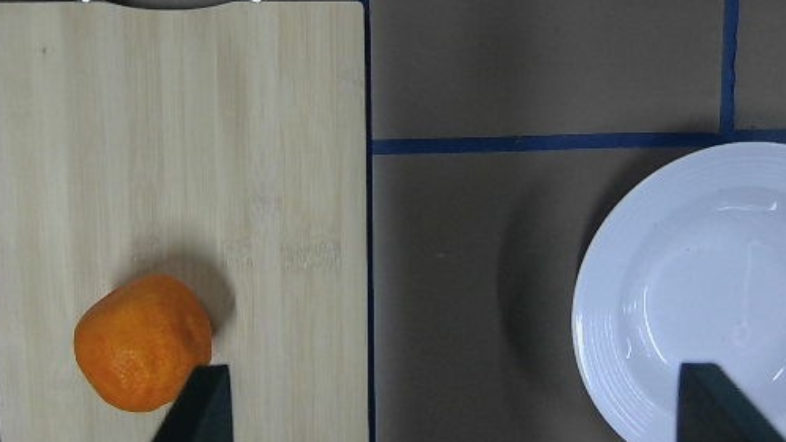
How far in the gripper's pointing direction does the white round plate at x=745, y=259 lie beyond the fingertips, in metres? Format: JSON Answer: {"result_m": 0.323}
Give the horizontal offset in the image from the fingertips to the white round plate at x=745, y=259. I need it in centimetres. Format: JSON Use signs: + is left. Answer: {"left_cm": -22.5}
